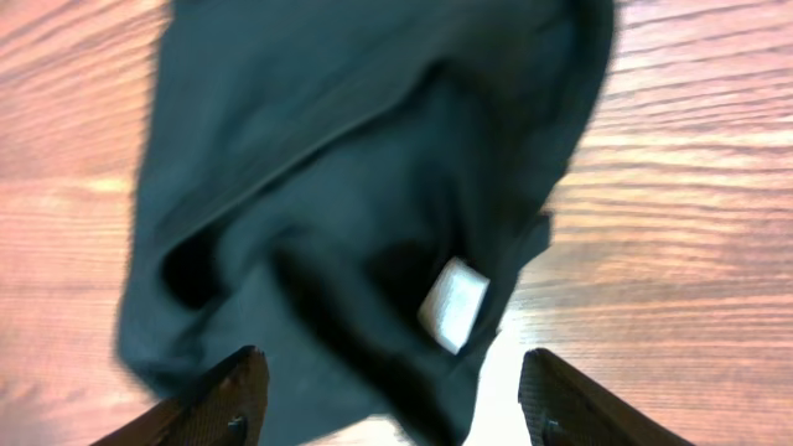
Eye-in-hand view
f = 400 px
The gripper's remaining advance to be level with the black cloth seen at (x=367, y=123) is 13cm.
The lateral correction needed for the black cloth seen at (x=367, y=123) is to the left.
Pointing the TCP at the black cloth seen at (x=367, y=123) means moving it in the image up.
